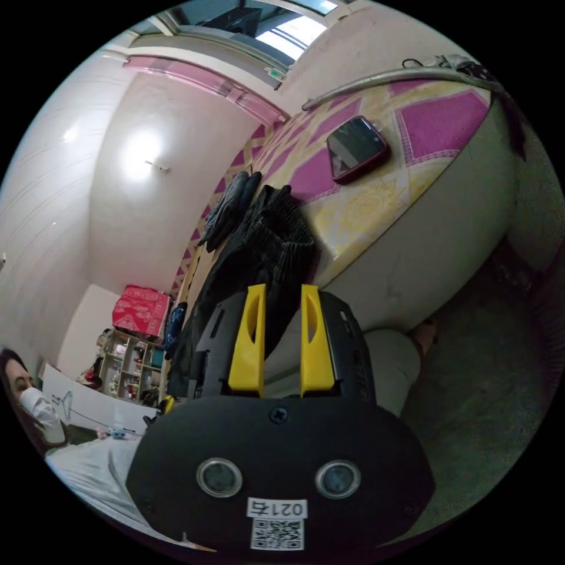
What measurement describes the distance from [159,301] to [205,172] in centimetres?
244.3

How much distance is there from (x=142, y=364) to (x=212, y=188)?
10.160 ft

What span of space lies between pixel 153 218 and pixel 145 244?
1.686 feet

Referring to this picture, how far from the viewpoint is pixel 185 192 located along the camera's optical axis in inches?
70.99

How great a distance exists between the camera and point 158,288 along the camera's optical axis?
2.763 metres

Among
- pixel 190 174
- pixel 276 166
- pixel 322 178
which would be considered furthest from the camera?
pixel 190 174

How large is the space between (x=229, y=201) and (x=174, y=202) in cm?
205.6

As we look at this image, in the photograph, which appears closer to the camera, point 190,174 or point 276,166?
point 276,166

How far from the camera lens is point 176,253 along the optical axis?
7.856 feet

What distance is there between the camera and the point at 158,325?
2.461m

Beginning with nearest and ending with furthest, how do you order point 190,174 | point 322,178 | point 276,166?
point 322,178 → point 276,166 → point 190,174

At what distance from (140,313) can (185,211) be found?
2017 mm

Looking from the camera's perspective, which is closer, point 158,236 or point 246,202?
point 246,202

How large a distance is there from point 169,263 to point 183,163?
5.437 feet

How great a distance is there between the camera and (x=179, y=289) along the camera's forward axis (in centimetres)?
283.7

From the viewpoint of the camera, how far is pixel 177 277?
8.804 feet

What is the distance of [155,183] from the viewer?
1580 mm

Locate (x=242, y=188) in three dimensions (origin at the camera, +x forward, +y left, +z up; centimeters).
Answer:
(60.1, 16.7, 39.9)

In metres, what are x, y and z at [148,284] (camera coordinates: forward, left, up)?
(2.641, 2.656, 0.037)

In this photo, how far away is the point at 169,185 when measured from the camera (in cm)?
166.9

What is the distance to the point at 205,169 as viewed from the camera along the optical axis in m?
1.672

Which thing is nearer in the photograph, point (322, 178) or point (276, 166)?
point (322, 178)

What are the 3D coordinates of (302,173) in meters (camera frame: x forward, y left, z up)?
(0.315, -0.041, 0.246)
